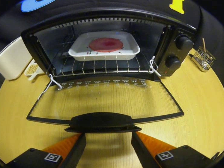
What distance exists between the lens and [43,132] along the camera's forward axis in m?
0.171

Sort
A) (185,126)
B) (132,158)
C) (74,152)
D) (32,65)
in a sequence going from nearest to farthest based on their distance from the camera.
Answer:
1. (74,152)
2. (132,158)
3. (185,126)
4. (32,65)

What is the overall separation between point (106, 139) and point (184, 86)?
0.937 feet

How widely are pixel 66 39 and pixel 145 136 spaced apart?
37.1 cm

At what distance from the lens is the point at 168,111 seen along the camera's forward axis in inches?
8.20

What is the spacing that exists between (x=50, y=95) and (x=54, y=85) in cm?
3.3

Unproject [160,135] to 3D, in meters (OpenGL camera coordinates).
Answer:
(0.113, -0.130, -0.174)

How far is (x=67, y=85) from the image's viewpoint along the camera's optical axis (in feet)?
0.822

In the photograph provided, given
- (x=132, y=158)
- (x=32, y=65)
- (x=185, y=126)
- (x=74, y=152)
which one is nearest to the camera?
(x=74, y=152)

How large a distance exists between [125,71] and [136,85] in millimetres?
59

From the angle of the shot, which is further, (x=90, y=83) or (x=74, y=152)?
(x=90, y=83)

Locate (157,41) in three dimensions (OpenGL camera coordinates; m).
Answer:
(0.095, 0.106, -0.175)

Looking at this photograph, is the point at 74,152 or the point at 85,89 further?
the point at 85,89

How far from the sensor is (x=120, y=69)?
0.732ft

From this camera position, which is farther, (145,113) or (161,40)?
(145,113)

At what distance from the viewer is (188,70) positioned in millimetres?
304

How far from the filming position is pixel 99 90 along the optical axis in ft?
0.797

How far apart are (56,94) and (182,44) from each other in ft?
1.071

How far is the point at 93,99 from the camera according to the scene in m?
0.230

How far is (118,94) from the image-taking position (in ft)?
0.778

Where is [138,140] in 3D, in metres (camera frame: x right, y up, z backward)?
(0.037, -0.085, -0.107)

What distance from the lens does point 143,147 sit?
0.286 ft

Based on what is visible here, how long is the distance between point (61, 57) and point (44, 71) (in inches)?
3.30
